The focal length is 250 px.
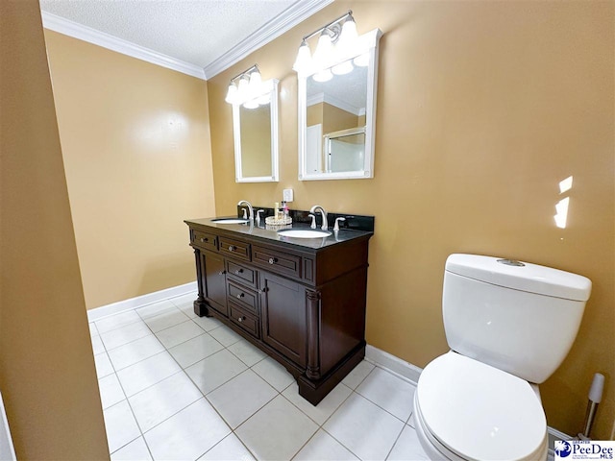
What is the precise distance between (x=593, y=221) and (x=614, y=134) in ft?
1.02

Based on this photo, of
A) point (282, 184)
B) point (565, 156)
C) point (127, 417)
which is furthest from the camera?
point (282, 184)

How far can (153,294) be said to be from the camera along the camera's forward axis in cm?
255

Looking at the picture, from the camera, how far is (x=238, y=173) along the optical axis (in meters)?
2.49

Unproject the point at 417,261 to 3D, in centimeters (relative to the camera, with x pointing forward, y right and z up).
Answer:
(143, 63, -18)

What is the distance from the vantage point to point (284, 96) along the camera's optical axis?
76.4 inches

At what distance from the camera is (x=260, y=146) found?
221 cm

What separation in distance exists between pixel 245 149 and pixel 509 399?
2.41 m

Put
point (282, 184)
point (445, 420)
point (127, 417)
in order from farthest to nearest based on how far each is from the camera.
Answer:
1. point (282, 184)
2. point (127, 417)
3. point (445, 420)

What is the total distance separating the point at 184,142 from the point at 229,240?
151 centimetres

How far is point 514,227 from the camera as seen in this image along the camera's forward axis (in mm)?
1113

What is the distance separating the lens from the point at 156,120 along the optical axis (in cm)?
239

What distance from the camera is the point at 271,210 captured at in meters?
2.22

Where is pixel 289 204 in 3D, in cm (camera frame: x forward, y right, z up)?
(205, -15, 22)

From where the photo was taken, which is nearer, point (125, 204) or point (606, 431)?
point (606, 431)

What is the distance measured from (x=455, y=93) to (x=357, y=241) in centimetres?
88

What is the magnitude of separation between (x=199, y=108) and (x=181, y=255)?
1597 millimetres

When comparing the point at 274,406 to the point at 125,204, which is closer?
the point at 274,406

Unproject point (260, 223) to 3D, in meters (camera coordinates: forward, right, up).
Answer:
(2.07, -0.39, 0.06)

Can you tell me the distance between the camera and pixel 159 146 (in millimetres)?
2439

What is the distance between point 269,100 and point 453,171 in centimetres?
153

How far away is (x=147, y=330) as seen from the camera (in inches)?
82.0

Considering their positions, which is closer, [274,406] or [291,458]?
[291,458]
